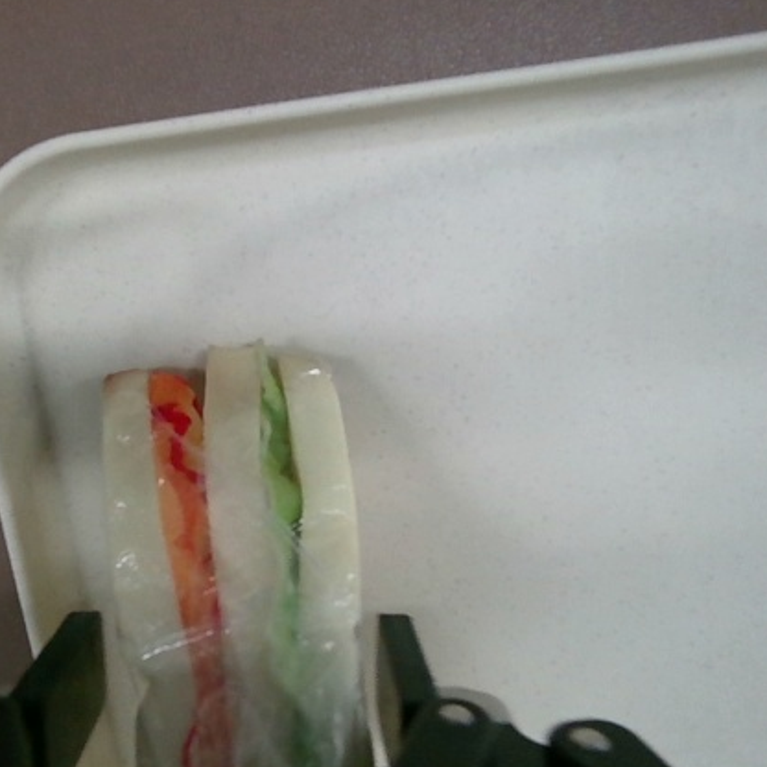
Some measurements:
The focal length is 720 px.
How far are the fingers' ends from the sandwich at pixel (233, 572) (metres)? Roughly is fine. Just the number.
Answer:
0.04
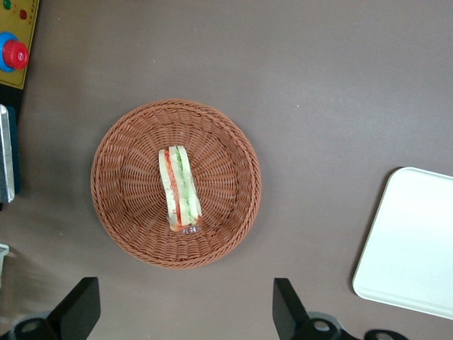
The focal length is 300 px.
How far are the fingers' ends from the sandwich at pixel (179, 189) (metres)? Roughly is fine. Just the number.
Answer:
0.31
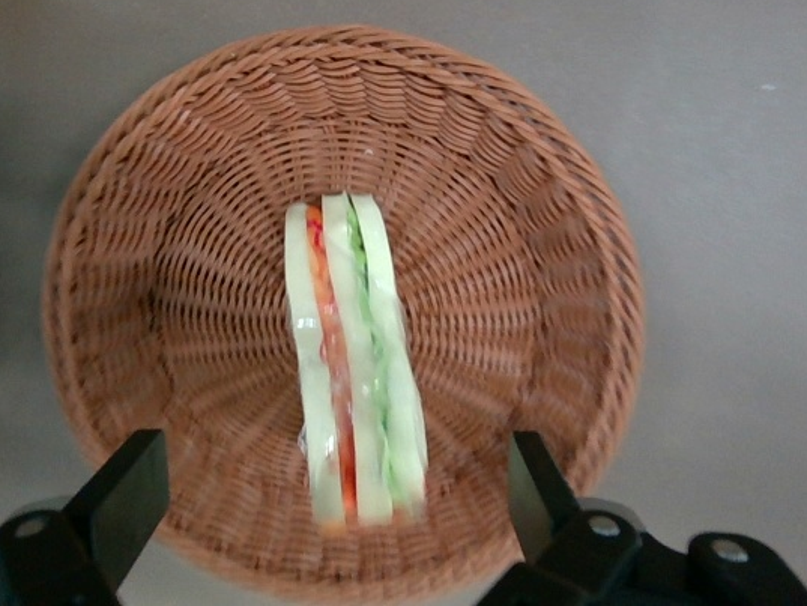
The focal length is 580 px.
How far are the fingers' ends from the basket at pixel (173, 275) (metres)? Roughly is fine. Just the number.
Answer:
0.20
